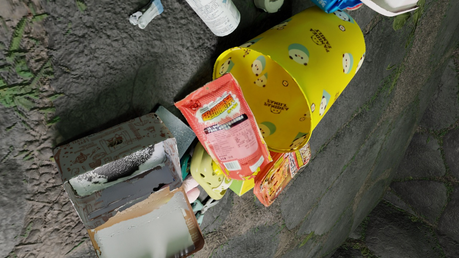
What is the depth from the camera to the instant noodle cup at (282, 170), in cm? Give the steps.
Opposite edges: (308, 143), (258, 199)
Actual span across the line of sight ~ 17.8 cm
Apparent span = sqrt((308 - 258)**2 + (199 - 143)**2) = 75 px
Focal length ~ 330 px
Depth = focal length * actual span / apparent span = 330 * 17.8 / 75 = 78.3 cm
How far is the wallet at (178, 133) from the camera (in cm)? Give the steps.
Opposite edges: (156, 105), (185, 152)
Actual span across the line of sight ~ 10.7 cm
Apparent span = sqrt((185 - 156)**2 + (152 - 105)**2) = 55 px
Depth = focal length * actual span / apparent span = 330 * 10.7 / 55 = 64.2 cm
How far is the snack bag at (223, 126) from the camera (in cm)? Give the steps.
Opposite edges: (200, 87), (255, 175)
Actual span across the line of sight ~ 20.4 cm
Apparent span = sqrt((255 - 200)**2 + (175 - 87)**2) = 104 px
Depth = focal length * actual span / apparent span = 330 * 20.4 / 104 = 64.7 cm
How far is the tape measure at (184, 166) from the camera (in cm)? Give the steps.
Opposite edges: (186, 153), (183, 180)
Actual span across the line of sight ~ 5.8 cm
Apparent span = sqrt((186 - 183)**2 + (180 - 153)**2) = 27 px
Depth = focal length * actual span / apparent span = 330 * 5.8 / 27 = 70.9 cm
